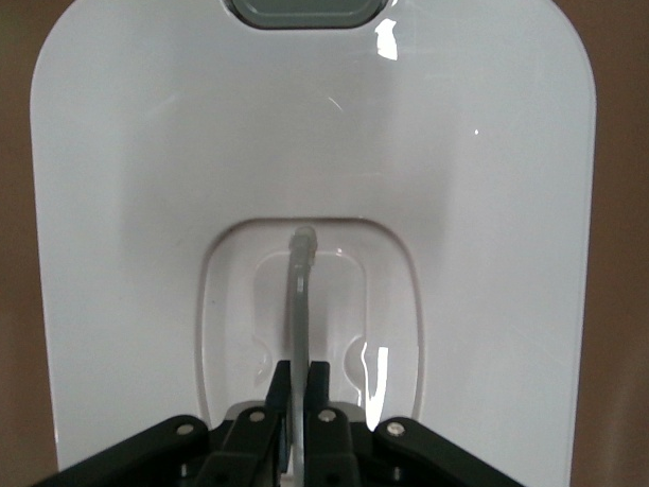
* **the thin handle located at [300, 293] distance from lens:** 155 mm
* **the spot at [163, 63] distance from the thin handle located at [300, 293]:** 103 mm
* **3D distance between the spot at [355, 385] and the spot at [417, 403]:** 27 mm
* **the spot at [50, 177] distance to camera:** 165 mm
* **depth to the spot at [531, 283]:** 164 mm
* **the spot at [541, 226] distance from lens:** 161 mm
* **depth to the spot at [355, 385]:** 173 mm
